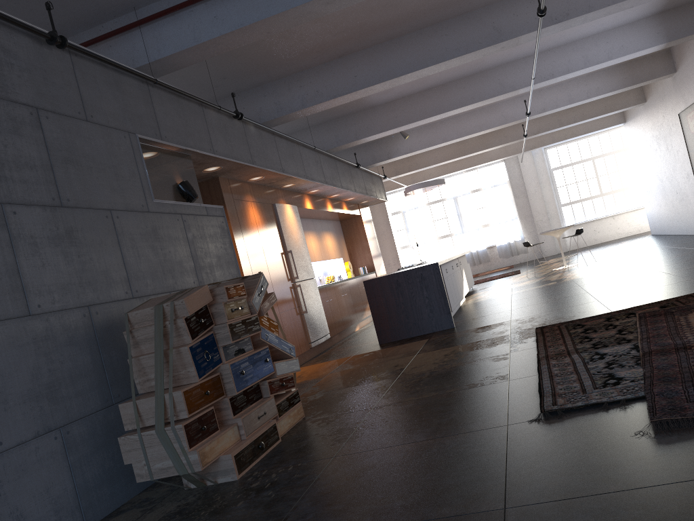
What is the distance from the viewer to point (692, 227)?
46.1ft

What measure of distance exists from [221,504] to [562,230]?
12.1 meters

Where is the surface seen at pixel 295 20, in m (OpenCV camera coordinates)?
(-0.71, -2.31, 5.49)

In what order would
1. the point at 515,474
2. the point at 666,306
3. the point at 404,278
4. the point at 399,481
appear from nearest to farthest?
1. the point at 515,474
2. the point at 399,481
3. the point at 666,306
4. the point at 404,278

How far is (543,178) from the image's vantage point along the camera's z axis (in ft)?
69.7

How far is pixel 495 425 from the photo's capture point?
3.59 m

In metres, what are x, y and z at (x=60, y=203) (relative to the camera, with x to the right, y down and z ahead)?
(-2.12, -0.48, 4.08)

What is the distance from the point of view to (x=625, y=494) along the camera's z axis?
2.31 metres

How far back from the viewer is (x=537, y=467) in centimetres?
279

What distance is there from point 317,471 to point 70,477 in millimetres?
1480

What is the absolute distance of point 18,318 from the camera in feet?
11.5

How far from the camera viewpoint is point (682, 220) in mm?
14681

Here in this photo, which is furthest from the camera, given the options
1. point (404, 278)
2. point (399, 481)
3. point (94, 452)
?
point (404, 278)

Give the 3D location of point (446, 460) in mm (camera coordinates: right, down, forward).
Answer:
(393, 995, 3190)

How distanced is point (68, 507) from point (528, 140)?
57.2 ft

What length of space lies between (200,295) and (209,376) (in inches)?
22.0

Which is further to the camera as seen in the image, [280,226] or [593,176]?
[593,176]

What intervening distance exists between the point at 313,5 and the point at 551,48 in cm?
624

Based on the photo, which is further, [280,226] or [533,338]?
[280,226]

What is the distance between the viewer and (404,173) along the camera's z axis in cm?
1674

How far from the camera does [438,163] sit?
16.5 meters

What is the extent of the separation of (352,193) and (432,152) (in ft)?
16.2

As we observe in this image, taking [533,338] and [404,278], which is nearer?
[533,338]
